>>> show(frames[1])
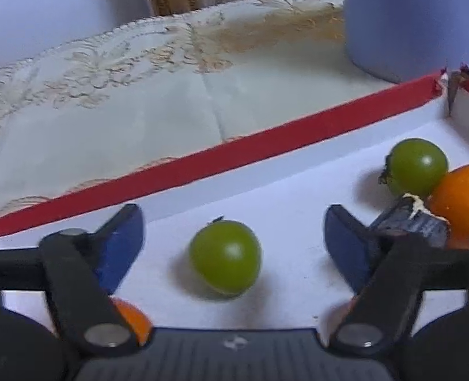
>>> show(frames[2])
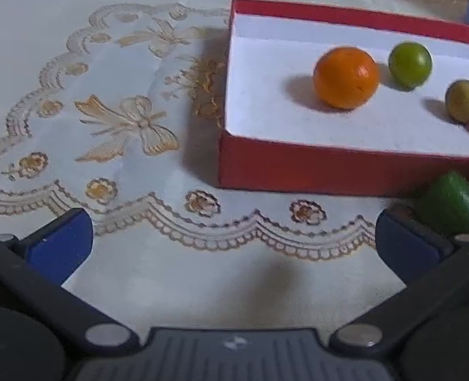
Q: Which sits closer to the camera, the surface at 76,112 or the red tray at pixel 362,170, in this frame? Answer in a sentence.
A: Comparing how far the surface at 76,112 and the red tray at pixel 362,170 are from the camera, the nearer is the red tray at pixel 362,170.
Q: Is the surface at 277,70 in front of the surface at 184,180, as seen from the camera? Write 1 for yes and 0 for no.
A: 0
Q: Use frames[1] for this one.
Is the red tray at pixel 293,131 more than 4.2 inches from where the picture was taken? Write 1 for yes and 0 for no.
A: 1
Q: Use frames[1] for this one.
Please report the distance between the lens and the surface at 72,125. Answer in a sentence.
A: The camera is separated from the surface at 72,125 by 14.3 inches.
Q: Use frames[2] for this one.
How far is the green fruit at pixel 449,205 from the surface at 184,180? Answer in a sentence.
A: distance from the green fruit at pixel 449,205 to the surface at 184,180 is roughly 5.3 inches
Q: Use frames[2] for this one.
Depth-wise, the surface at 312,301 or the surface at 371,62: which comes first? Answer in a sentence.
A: Of the surface at 312,301 and the surface at 371,62, the lower depth value goes to the surface at 312,301.
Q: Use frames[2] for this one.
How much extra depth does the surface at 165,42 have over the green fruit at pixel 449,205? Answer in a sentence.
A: The range offset of the surface at 165,42 beyond the green fruit at pixel 449,205 is 5.3 inches.
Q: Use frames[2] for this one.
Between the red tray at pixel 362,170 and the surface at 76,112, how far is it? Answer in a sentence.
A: The distance of the surface at 76,112 from the red tray at pixel 362,170 is about 6.8 inches.
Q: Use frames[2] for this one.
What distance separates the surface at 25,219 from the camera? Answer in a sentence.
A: From where the picture was taken, the surface at 25,219 is about 7.5 inches away.
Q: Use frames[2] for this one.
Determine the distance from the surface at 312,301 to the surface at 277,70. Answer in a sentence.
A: The vector from the surface at 312,301 to the surface at 277,70 has a length of 7.4 inches.
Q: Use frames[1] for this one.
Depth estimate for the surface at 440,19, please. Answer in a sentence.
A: The camera's distance to the surface at 440,19 comes out to 10.2 inches.
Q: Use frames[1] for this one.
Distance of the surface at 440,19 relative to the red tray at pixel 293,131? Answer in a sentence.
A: The red tray at pixel 293,131 and the surface at 440,19 are 5.5 inches apart.
